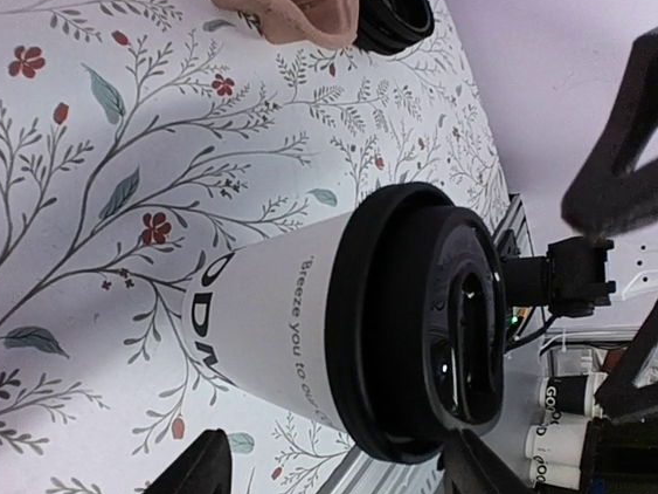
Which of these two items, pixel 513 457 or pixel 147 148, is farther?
pixel 513 457

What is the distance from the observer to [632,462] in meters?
2.52

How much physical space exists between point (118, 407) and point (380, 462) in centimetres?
20.2

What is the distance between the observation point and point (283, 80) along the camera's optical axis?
0.23 metres

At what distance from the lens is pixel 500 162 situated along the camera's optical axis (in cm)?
61.0

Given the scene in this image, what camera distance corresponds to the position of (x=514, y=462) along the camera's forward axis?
20.63 inches

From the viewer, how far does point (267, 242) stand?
5.56 inches

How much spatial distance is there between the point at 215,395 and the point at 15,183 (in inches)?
5.13

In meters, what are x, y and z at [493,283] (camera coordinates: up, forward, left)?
(-0.012, 0.125, -0.055)

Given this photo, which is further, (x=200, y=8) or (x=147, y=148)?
(x=200, y=8)

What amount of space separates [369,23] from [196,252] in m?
0.20

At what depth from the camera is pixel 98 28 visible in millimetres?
145

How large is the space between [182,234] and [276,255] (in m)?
0.07

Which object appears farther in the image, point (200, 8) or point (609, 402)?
point (200, 8)

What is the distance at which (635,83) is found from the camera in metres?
0.09

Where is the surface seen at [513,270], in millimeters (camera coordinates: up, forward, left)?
(-29, 445, -222)

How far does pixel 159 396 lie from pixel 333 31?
0.706 feet

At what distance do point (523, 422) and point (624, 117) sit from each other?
0.62 m

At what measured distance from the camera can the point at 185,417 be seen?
0.17m

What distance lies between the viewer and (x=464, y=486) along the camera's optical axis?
0.250 feet

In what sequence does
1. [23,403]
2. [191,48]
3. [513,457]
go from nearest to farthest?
[23,403] → [191,48] → [513,457]

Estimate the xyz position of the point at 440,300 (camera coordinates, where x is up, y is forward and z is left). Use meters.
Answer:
(-0.013, 0.097, -0.028)

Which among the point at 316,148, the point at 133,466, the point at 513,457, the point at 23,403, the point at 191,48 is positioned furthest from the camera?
the point at 513,457
